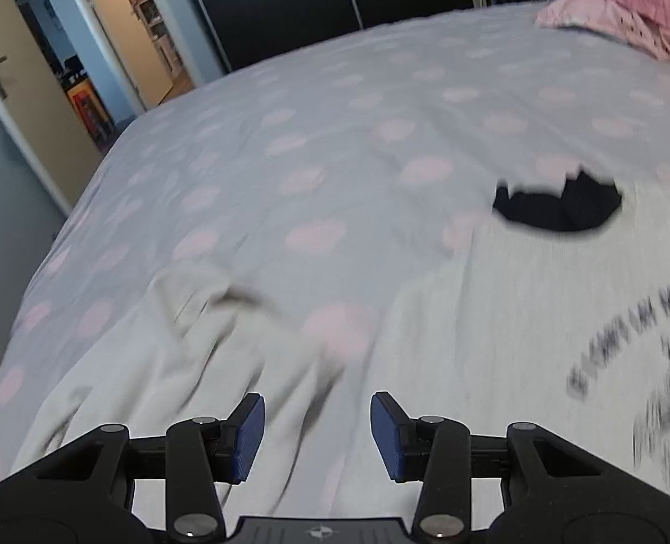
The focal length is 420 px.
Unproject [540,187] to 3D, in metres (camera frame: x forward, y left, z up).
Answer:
(0.469, -0.252, 0.107)

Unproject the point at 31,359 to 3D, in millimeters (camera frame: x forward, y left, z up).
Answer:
(503, 457, -123)

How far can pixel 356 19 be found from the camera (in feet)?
6.534

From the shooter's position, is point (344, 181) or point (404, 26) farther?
point (404, 26)

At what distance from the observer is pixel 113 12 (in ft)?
8.494

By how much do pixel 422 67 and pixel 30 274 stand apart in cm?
164.5

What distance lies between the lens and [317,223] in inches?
20.62

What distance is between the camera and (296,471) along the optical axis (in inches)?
11.68

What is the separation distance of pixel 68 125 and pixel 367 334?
2.238 m

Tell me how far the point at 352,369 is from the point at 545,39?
102.0 centimetres

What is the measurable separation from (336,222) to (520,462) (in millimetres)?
451

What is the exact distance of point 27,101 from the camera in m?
1.430

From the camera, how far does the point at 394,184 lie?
0.543m

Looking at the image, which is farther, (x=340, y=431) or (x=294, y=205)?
(x=294, y=205)

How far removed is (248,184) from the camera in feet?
2.141

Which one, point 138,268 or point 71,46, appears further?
point 71,46

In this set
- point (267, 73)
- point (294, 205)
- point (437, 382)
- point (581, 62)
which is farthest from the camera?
point (267, 73)

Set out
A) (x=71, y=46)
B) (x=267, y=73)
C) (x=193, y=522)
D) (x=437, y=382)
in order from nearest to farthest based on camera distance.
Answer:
(x=193, y=522)
(x=437, y=382)
(x=267, y=73)
(x=71, y=46)

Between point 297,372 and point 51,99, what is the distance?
2.230 metres

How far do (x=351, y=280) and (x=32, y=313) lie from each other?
568 mm

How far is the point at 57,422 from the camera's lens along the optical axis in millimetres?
359

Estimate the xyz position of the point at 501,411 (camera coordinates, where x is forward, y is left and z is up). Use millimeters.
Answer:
(266, -117, -95)

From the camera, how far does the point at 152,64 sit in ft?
10.234
